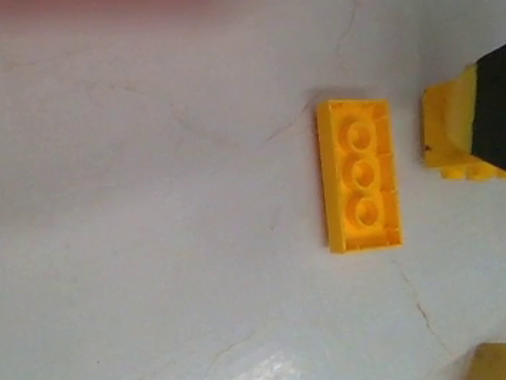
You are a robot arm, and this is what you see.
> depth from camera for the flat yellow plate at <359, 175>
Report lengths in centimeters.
24 cm
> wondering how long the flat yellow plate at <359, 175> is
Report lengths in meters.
0.06 m
